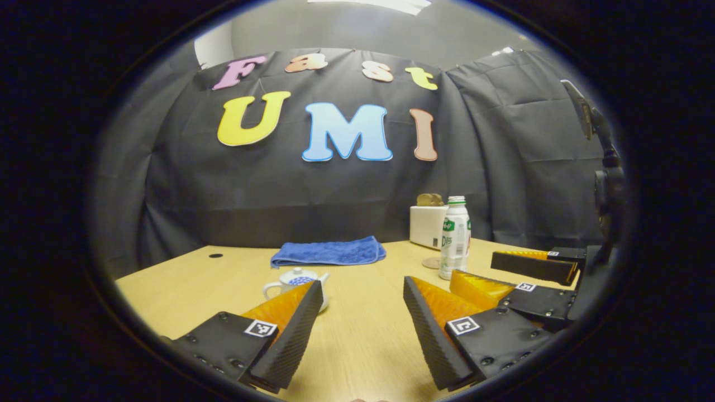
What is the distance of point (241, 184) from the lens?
23.28 inches

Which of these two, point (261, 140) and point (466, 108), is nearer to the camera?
point (261, 140)

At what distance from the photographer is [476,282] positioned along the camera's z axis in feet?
0.33

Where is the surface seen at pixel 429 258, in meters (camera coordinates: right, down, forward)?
(0.218, 0.186, 0.483)

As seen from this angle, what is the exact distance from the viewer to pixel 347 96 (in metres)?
0.69

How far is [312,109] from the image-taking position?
0.66 meters

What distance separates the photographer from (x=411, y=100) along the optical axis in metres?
0.76

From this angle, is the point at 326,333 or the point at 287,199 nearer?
the point at 326,333

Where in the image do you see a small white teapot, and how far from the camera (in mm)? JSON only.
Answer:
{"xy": [295, 281], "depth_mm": 229}

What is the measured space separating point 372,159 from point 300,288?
25.64 inches

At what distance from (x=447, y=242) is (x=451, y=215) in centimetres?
5.9

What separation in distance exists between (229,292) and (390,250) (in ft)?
1.74

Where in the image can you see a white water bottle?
(454,237)

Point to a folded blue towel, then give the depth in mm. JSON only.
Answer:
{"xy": [328, 252], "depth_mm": 514}

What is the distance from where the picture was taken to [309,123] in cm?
65.6

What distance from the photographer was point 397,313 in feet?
0.76

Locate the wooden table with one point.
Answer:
[357, 346]

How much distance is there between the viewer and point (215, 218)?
57.4cm

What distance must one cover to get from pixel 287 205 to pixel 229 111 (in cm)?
59.1

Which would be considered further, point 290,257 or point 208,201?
point 208,201

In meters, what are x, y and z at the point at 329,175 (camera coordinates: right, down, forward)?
(-0.107, -0.125, 0.666)

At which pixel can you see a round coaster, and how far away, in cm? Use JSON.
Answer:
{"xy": [430, 262], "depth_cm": 44.9}
